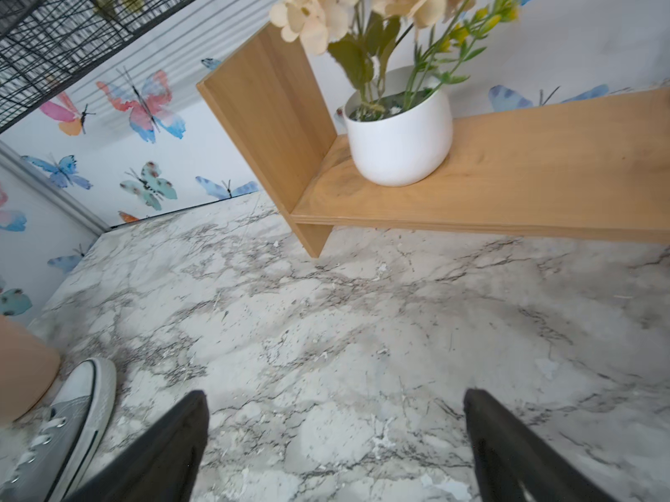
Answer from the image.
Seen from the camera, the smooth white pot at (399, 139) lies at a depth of 0.238 metres.
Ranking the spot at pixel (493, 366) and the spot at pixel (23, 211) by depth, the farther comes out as the spot at pixel (23, 211).
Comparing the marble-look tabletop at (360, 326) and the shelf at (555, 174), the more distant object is the marble-look tabletop.
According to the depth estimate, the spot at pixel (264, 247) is 0.436 metres from the camera.
